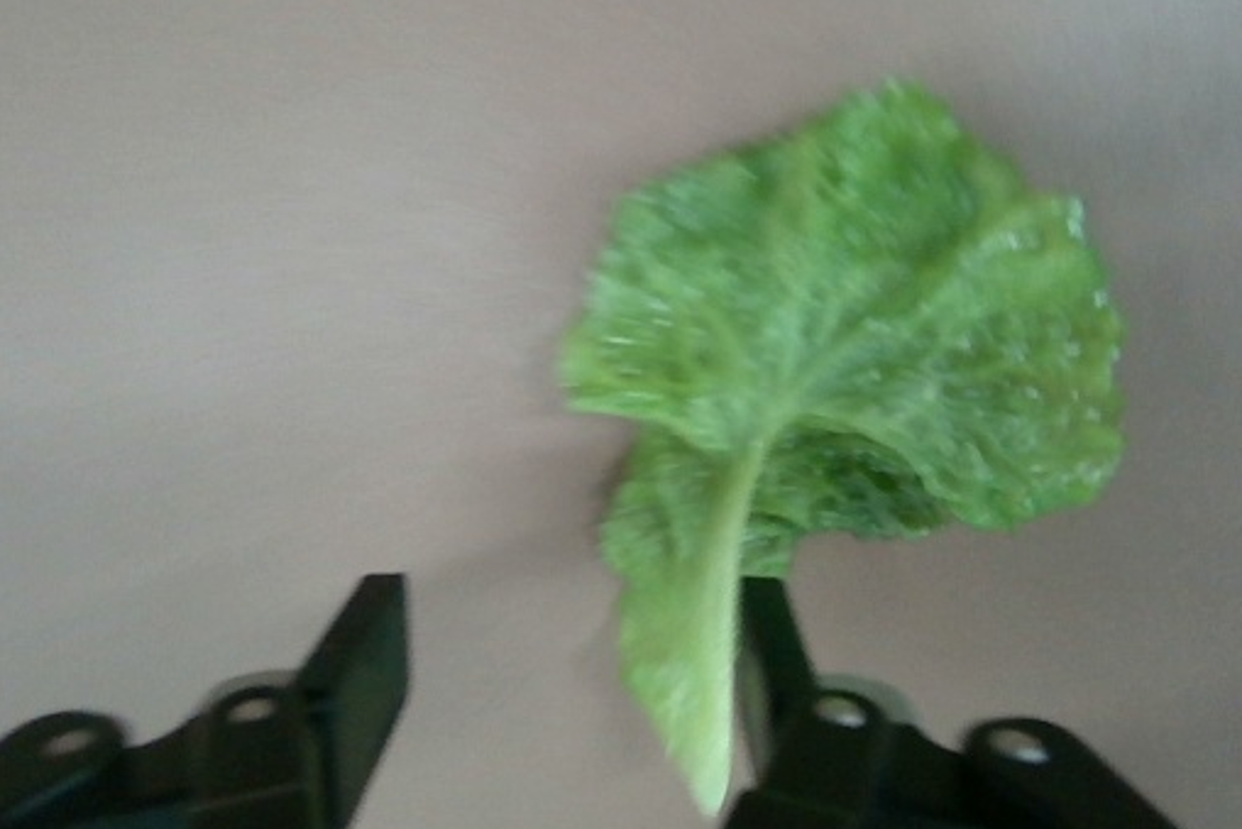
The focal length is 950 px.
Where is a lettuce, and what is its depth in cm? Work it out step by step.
Position in the image: (856, 336)
Edges: (605, 555), (1044, 193)
Span in pixels = √((1044 - 605)² + (555 - 193)²) = 569 px
Actual span ≈ 13.8 cm
Depth = focal length · actual span / span in pixels = 950 · 13.8 / 569 = 23.0 cm
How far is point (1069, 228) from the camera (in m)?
0.22
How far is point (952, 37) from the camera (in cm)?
23.5
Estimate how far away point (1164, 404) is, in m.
0.24
